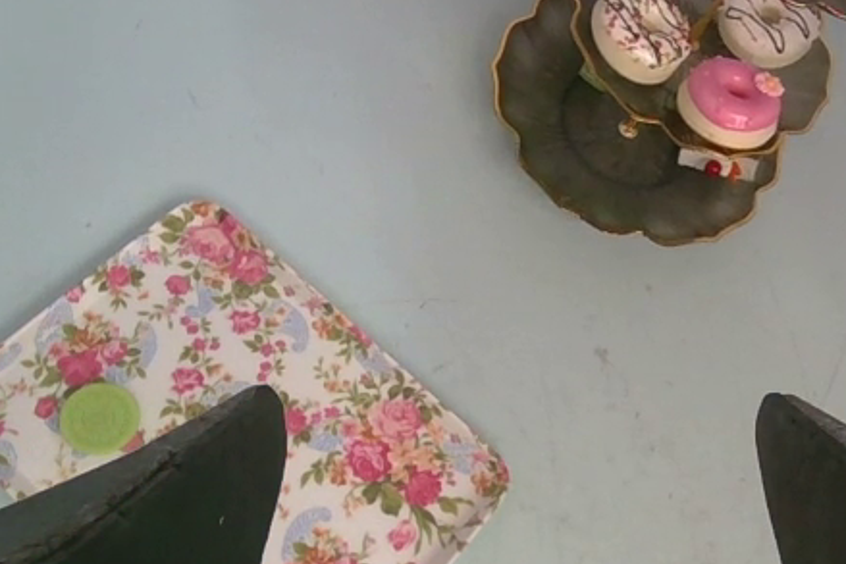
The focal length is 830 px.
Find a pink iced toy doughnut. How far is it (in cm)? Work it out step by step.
Location: (727, 91)
Edge pixels: (681, 84), (776, 121)
Size in the image = √((776 − 681)² + (121 − 84)²) = 102 px
True size ≈ 6.6 cm
Distance from the camera = focal length × true size / size in the image = 830 × 6.6 / 102 = 53.7 cm
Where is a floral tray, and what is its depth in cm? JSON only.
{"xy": [193, 322], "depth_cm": 54.7}
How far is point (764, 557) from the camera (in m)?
0.600
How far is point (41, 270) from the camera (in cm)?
53.6
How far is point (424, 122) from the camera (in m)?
0.649
